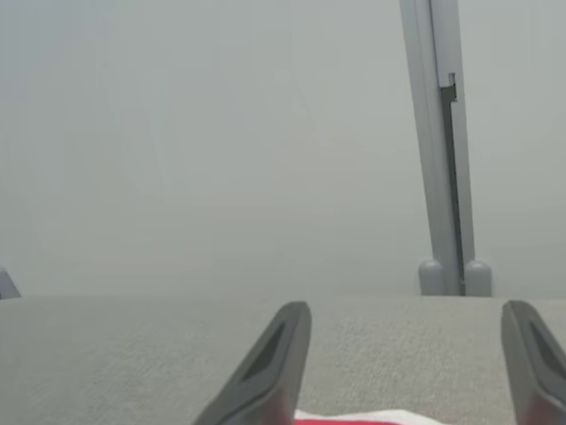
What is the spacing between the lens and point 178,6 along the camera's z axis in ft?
2.326

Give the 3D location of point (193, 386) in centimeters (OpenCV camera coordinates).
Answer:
(-5.8, 11.5, 32.4)

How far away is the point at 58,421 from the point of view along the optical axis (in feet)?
1.080

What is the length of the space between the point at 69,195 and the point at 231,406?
957 mm

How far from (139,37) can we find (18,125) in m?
0.321

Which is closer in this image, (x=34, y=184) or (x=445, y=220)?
(x=445, y=220)

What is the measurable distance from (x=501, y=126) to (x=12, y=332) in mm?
566

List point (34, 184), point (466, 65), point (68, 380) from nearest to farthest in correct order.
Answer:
point (68, 380) < point (466, 65) < point (34, 184)

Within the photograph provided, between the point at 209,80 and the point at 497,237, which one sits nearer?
the point at 497,237

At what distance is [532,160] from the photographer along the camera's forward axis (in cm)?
55.5

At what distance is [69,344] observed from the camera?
0.441 m

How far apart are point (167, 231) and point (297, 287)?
9.88 inches

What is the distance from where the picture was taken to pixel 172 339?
0.403 metres

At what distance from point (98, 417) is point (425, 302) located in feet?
0.790

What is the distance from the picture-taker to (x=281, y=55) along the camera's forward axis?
0.667m

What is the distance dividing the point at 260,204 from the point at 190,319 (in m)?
0.364

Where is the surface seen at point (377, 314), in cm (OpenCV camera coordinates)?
(7.2, 7.9, 36.0)

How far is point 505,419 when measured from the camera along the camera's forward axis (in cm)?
21.9

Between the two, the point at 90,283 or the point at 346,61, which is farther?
the point at 90,283

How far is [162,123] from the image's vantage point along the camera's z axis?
80.1 cm

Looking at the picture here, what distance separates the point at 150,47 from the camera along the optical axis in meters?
0.755

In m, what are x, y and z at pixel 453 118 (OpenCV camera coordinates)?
(0.214, -0.122, 0.587)

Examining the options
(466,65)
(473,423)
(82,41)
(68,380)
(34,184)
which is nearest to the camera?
(473,423)
